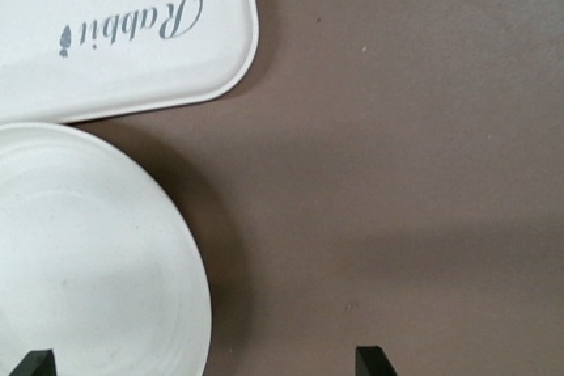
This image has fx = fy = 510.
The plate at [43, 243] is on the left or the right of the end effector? Left.
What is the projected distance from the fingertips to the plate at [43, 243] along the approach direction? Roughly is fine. 14 centimeters.
